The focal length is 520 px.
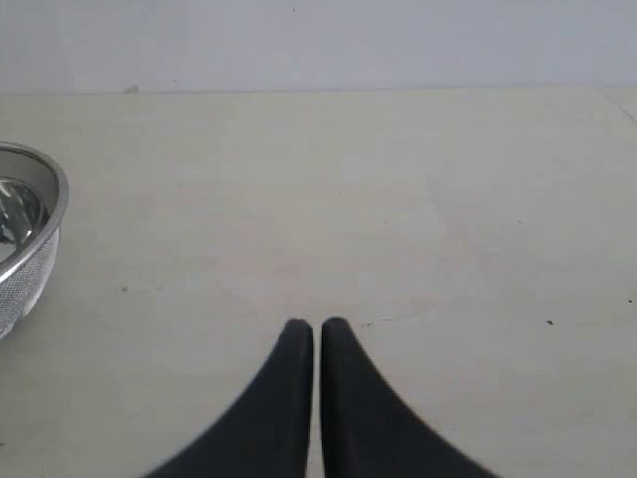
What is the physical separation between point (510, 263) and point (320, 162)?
21.0 cm

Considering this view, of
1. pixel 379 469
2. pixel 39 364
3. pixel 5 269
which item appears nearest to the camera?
pixel 379 469

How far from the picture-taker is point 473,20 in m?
0.603

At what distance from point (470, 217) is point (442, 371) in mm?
165

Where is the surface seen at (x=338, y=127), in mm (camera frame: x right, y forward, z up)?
(23, 573, 124)

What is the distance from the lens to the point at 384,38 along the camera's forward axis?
614 mm

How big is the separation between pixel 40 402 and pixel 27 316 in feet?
0.244

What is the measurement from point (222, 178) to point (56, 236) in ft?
0.619

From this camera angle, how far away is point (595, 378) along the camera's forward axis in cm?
30.5

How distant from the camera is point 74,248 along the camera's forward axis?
403mm

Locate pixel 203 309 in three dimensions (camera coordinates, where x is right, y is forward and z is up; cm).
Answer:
(-7.7, 35.0, -4.7)

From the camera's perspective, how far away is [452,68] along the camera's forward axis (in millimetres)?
641

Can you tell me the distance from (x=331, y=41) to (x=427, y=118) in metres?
0.148

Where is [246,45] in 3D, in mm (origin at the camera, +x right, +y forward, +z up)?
(-86, 613, 231)

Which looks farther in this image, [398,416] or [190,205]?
[190,205]

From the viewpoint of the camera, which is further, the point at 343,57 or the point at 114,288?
the point at 343,57

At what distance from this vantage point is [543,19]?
0.605 metres

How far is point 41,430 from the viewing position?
28.2 cm

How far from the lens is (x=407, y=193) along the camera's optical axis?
46.4 cm

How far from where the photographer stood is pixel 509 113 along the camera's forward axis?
23.60 inches

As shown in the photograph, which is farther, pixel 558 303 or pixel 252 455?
pixel 558 303

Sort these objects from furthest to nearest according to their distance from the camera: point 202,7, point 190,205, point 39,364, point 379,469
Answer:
point 202,7, point 190,205, point 39,364, point 379,469

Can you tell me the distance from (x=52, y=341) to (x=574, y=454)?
0.305 metres
